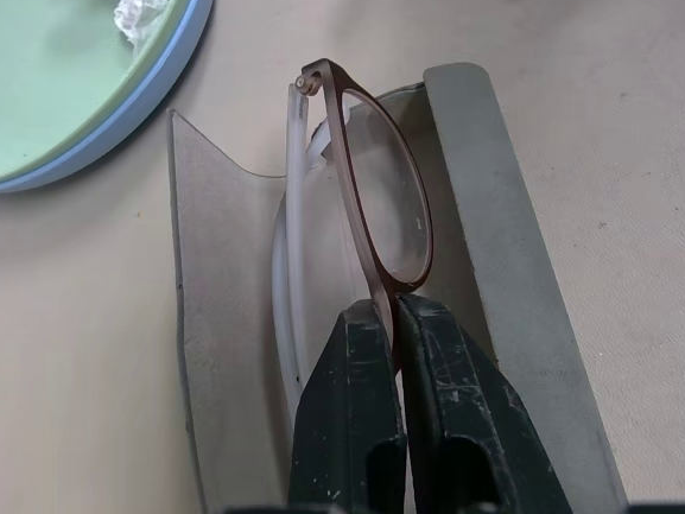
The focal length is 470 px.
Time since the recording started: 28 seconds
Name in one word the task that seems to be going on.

Grasping

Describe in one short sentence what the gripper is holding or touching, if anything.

The gripper is holding a pair of glasses.

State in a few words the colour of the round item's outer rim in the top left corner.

Light blue

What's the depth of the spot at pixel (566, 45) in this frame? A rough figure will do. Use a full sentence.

From the look of it, the spot at pixel (566, 45) is 154 mm from the camera.

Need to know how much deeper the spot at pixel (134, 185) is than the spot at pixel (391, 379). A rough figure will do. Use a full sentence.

The spot at pixel (134, 185) sits deeper in the scene than the spot at pixel (391, 379), by 120 mm.

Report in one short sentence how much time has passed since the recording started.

28 seconds have passed since the recording started.

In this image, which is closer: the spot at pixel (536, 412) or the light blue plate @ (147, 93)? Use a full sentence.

Comparing how far the spot at pixel (536, 412) and the light blue plate @ (147, 93) are from the camera, the nearer is the spot at pixel (536, 412).

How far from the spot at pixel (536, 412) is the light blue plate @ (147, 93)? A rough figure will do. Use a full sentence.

Between the light blue plate @ (147, 93) and the spot at pixel (536, 412), the distance is 175 mm.

